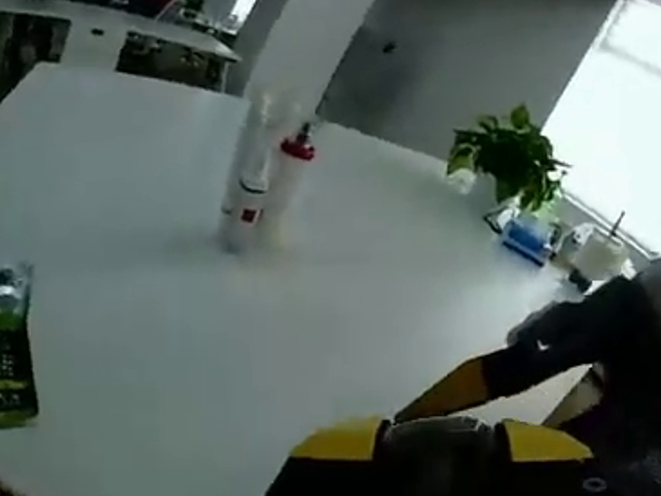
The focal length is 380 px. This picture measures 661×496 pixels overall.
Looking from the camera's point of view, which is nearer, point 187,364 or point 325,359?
point 187,364

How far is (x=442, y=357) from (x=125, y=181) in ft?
1.52

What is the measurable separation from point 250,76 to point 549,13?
2328 millimetres

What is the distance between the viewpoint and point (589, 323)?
0.14 metres

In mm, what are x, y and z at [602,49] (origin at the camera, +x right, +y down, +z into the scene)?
(1829, -1465, 1948)

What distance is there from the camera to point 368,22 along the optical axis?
11.326 ft

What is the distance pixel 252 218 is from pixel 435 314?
26.9 centimetres

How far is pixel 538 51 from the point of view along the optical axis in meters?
2.27

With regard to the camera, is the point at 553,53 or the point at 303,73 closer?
the point at 553,53

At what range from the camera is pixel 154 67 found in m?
3.65

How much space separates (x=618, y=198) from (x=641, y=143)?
419 mm

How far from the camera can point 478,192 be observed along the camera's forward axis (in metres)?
1.20

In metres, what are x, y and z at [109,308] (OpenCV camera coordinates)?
(-0.196, 0.050, 0.289)

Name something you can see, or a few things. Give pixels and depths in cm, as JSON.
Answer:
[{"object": "tall pale bottle", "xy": [252, 178], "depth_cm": 40.6}, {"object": "white table", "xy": [201, 332], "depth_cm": 31.7}, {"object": "potted plant", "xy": [509, 160], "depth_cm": 107.2}, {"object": "cup", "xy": [596, 256], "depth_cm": 83.5}, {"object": "red-capped bottle", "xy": [296, 160], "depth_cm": 43.6}]

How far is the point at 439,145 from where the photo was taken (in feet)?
9.59

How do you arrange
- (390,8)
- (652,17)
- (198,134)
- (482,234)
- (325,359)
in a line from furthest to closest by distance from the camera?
(390,8) > (652,17) > (482,234) > (198,134) > (325,359)

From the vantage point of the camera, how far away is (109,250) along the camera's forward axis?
0.35m

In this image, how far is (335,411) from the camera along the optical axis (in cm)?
29.8
